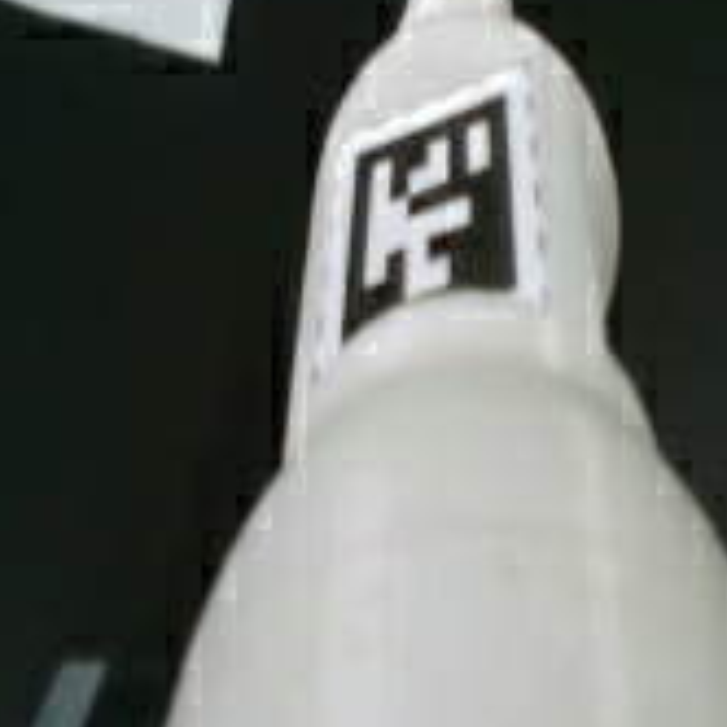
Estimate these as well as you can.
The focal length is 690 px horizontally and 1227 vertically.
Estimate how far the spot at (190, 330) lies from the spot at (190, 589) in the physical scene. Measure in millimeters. Straight line: 33 mm.
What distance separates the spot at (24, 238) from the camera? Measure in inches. 6.2 in.
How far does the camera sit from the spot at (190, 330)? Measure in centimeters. Approximately 15.2 cm.
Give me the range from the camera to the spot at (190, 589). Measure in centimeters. Somewhere near 13.5 cm.
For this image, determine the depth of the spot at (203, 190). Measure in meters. Roughly 0.163 m.
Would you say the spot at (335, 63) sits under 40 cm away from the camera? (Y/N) Y
